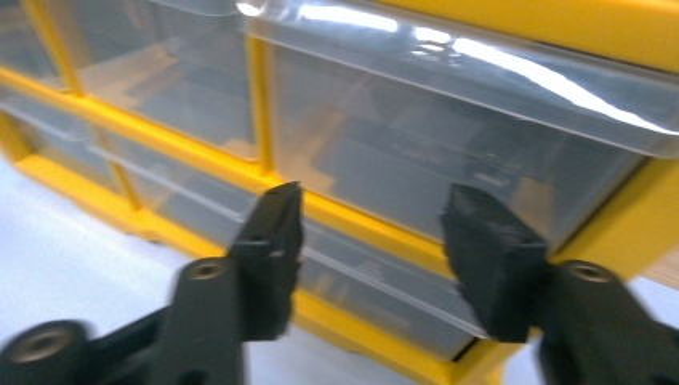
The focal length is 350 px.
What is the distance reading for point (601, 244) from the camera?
0.101m

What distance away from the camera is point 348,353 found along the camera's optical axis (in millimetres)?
222

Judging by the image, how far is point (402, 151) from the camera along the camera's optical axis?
0.120 meters

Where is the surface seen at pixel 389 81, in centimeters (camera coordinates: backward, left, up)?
(-10.5, -1.5, 3.3)

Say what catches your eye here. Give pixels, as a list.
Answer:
- lowest drawer (385, 295)

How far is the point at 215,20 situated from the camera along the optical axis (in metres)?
0.119

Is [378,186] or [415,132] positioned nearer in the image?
[415,132]

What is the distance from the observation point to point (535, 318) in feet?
0.241

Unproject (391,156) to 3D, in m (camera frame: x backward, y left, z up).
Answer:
(-0.123, -0.019, 0.013)

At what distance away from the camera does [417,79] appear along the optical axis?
0.093 m

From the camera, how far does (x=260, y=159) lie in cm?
15.4

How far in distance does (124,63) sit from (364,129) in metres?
0.120

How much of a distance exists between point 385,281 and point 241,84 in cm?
10.1

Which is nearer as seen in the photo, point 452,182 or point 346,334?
point 452,182

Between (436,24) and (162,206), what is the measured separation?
21.7 cm

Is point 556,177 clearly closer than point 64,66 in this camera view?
Yes

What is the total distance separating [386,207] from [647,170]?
8.0cm

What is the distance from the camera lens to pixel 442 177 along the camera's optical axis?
0.391ft
